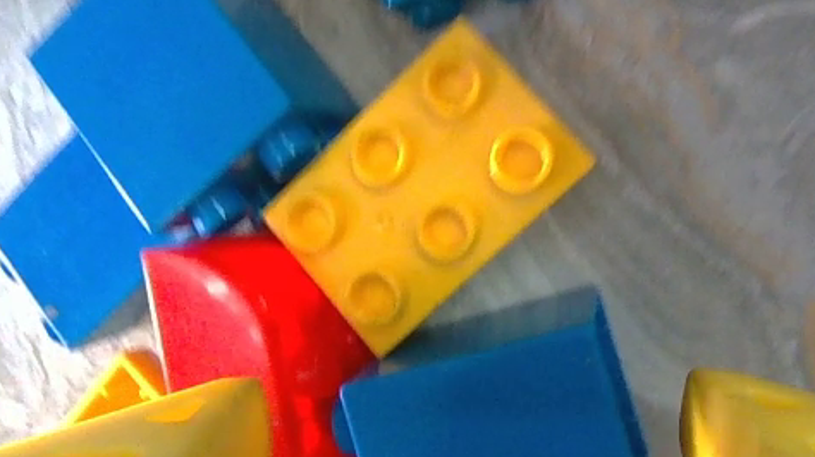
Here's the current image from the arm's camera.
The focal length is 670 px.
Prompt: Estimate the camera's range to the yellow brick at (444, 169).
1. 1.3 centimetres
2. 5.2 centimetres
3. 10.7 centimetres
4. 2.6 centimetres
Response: 3. 10.7 centimetres

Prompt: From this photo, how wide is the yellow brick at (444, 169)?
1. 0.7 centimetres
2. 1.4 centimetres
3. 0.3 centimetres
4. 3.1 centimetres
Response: 4. 3.1 centimetres

